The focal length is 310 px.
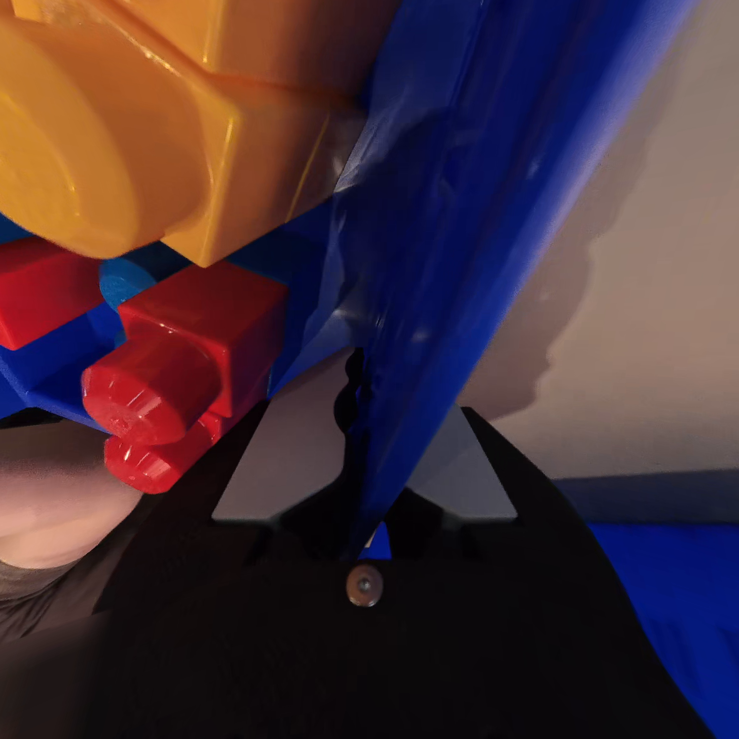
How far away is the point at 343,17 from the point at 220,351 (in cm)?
8.0

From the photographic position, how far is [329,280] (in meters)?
0.144

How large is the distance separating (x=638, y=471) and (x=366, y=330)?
6.18 inches

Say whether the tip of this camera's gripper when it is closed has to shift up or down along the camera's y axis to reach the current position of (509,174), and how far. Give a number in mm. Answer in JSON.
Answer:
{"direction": "up", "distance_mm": 16}

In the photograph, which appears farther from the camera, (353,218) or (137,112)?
(353,218)

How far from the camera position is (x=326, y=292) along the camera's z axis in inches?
5.83

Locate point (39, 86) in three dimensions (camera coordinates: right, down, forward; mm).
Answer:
(-38, -33, 36)

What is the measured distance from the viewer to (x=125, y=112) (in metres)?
0.041

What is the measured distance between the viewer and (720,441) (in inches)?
5.37

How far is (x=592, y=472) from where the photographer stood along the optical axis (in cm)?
16.9

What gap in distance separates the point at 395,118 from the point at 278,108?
0.198 ft

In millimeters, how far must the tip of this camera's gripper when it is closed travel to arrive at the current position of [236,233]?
85

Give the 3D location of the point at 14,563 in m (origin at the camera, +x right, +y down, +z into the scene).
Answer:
(-0.356, 0.195, 0.311)

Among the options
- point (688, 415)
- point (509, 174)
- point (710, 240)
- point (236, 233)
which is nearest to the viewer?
point (509, 174)

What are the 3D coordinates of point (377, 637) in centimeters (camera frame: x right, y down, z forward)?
(0.1, 3.8, 4.5)

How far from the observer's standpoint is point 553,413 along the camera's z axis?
156mm

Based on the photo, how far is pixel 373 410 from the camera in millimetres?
88

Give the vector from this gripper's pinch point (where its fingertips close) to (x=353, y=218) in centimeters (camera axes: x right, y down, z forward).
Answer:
(-0.5, -5.4, -2.1)

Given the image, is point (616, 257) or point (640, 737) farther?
point (616, 257)

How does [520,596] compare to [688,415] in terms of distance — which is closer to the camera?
[520,596]

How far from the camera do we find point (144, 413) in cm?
7.3

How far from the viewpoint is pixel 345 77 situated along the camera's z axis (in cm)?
8.0

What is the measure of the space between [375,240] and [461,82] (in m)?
0.054

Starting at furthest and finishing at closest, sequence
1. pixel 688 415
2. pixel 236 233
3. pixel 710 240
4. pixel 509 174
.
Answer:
1. pixel 688 415
2. pixel 710 240
3. pixel 236 233
4. pixel 509 174

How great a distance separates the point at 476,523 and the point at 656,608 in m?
0.158

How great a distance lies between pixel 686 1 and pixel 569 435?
6.60 inches

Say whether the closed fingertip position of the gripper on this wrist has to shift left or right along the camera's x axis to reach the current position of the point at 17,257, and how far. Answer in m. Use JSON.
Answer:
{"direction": "left", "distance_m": 0.114}
